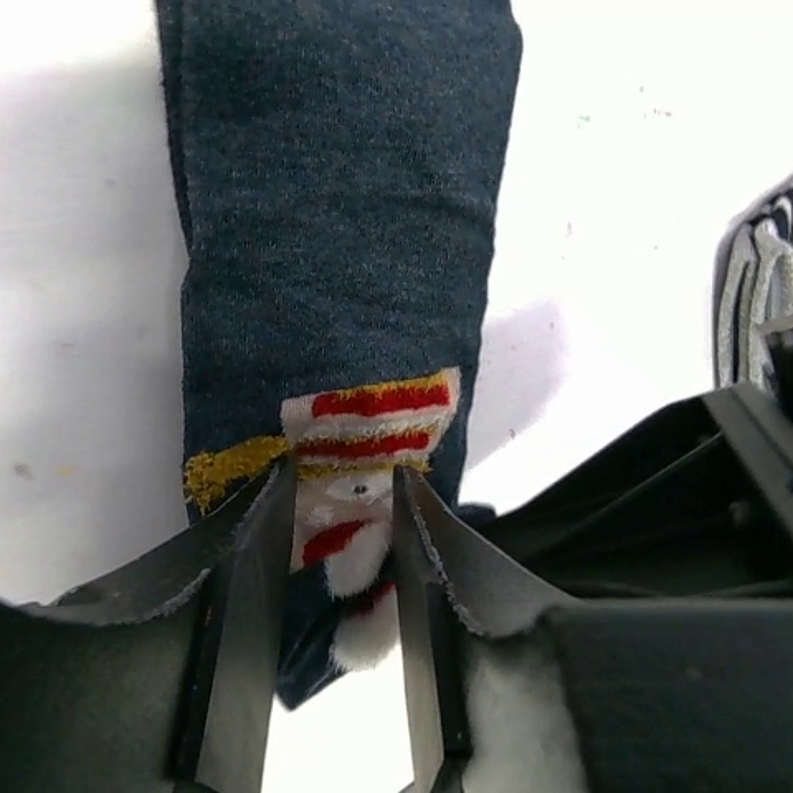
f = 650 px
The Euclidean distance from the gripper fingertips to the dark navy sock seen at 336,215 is 2.3 inches.
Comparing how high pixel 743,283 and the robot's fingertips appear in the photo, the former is higher.
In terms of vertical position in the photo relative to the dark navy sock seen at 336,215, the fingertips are further down.
